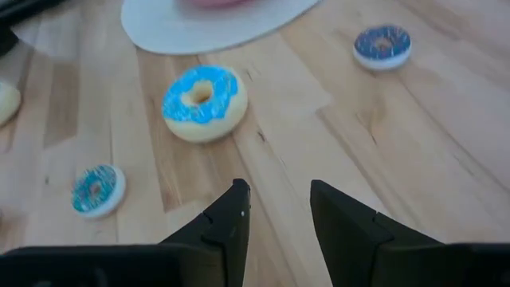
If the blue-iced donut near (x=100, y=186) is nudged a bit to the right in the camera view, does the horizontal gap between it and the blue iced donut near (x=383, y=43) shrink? yes
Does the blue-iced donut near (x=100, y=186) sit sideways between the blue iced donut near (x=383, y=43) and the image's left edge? yes
